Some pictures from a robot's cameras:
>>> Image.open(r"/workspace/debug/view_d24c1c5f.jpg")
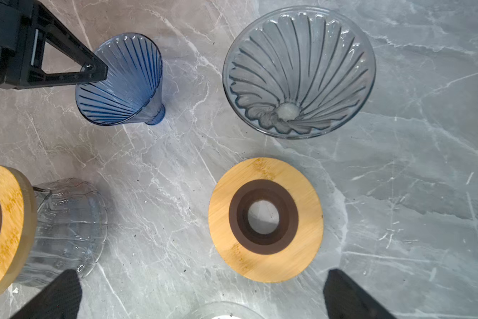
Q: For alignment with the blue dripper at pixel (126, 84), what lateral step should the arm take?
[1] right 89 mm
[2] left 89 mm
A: [2] left 89 mm
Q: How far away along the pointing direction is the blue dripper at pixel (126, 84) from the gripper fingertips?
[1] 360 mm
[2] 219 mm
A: [2] 219 mm
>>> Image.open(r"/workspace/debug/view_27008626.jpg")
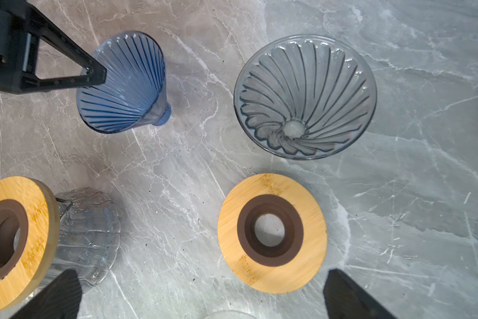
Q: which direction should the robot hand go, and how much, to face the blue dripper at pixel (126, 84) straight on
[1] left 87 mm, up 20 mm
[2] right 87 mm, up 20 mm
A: [1] left 87 mm, up 20 mm
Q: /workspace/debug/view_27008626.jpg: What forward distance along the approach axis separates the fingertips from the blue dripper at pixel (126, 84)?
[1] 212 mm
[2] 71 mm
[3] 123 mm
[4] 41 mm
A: [1] 212 mm
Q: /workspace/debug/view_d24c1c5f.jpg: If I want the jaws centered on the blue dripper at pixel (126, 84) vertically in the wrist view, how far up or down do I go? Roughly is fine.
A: up 18 mm
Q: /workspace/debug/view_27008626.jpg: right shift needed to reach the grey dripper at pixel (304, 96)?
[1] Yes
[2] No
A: [1] Yes
